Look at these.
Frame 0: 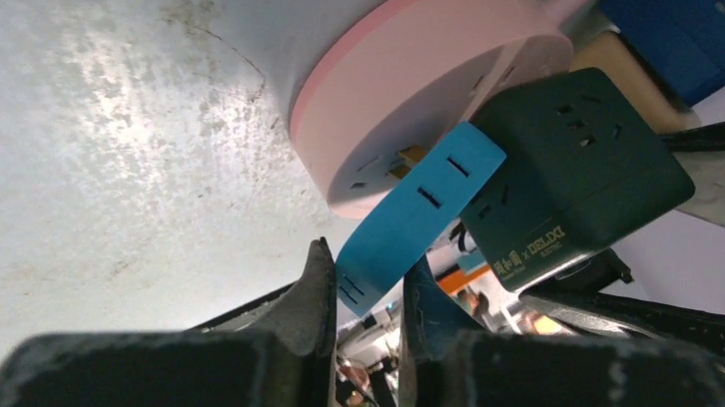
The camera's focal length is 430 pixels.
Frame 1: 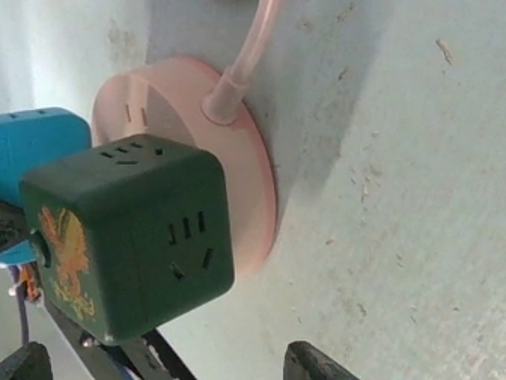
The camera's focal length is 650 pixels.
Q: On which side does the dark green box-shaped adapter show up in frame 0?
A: right
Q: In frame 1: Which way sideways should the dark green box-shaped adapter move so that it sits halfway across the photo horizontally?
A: right
